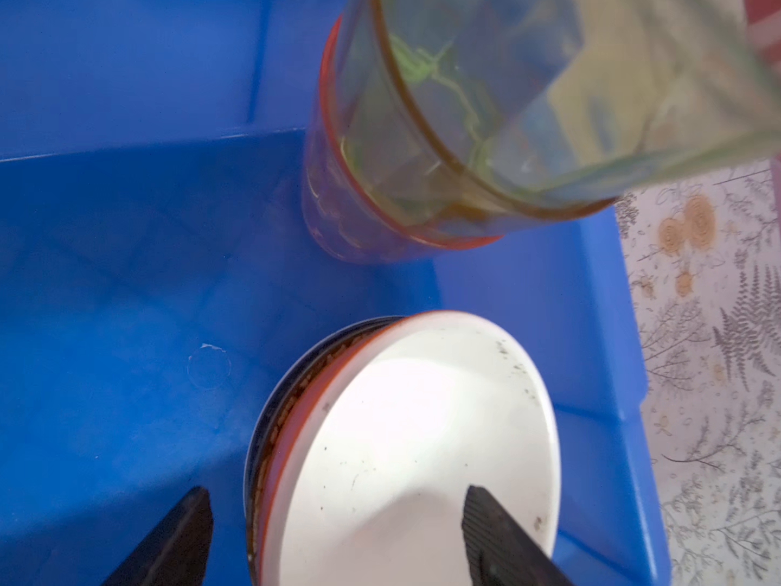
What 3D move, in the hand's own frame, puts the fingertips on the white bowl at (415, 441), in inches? Right: 1.2 inches, then down: 1.0 inches, then forward: 1.7 inches
